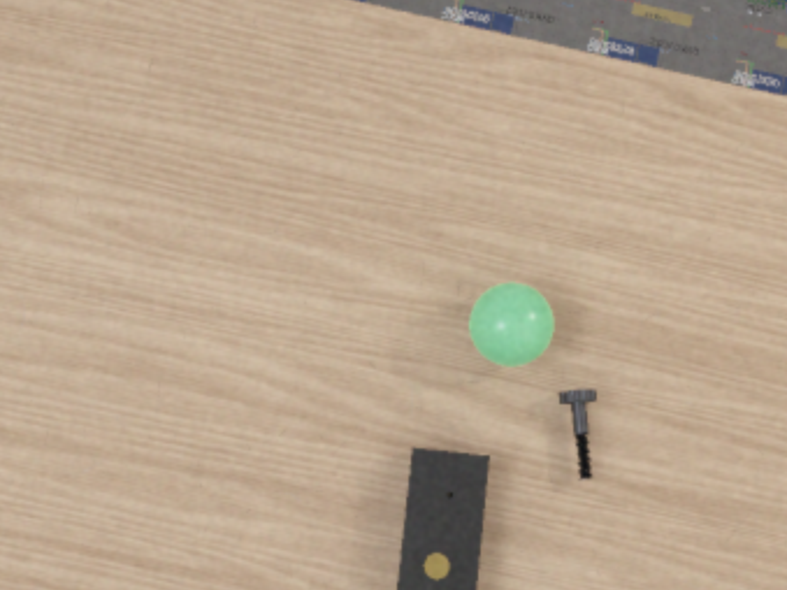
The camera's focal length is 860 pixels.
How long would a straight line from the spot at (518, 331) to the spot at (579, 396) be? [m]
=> 0.06
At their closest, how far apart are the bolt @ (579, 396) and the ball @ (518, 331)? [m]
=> 0.03
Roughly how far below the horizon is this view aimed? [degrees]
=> 77
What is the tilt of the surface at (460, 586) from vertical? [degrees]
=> 89
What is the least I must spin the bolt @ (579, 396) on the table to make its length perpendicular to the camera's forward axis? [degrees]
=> 86
